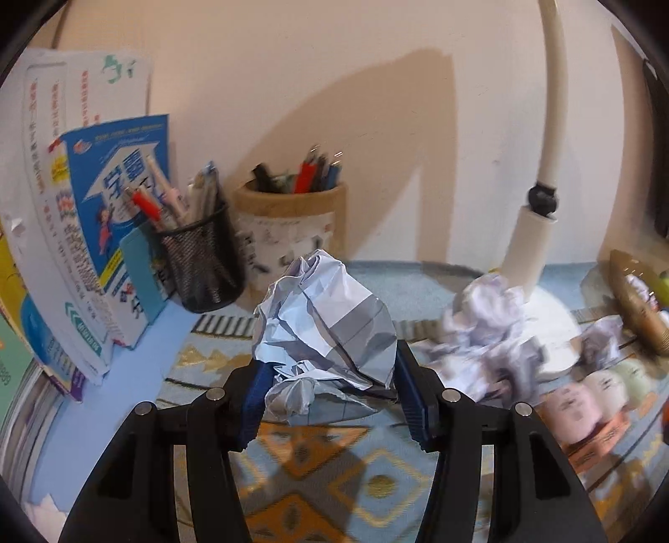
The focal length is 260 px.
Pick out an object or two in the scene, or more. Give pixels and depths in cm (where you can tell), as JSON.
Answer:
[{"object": "black mesh pen cup", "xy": [200, 262]}, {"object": "tan pen pot", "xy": [292, 225], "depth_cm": 19.5}, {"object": "white lamp post", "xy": [539, 208], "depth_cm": 19.1}]

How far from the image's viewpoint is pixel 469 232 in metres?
0.293

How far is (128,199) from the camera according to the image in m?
0.188

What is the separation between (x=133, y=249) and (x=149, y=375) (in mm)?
126

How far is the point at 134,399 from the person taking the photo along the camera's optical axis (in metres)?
0.159

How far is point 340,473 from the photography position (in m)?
0.132

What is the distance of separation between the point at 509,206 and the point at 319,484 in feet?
1.174

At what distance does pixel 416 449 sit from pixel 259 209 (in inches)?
8.34

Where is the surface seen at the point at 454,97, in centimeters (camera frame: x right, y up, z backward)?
(13.3, 19.6, -20.2)

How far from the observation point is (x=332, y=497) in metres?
0.117

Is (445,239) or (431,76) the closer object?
(431,76)

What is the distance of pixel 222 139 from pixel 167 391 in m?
0.263

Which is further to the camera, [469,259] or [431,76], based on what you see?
[469,259]

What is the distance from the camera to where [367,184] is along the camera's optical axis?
27.0 centimetres

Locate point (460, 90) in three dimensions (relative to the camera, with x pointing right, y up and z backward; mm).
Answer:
(140, 204, -196)

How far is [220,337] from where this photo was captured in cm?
23.2

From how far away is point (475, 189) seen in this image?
261 mm

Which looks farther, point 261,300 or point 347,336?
point 261,300
